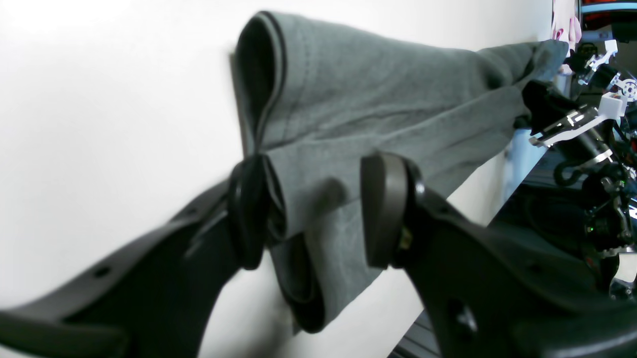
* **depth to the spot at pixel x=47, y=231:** 9.1 cm
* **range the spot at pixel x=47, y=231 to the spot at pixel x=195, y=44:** 8.4 cm
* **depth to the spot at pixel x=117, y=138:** 9.9 cm
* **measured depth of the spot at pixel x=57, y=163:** 9.0 cm
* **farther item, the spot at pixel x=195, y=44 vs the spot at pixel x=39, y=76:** the spot at pixel x=195, y=44
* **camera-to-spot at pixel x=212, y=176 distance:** 12.4 cm
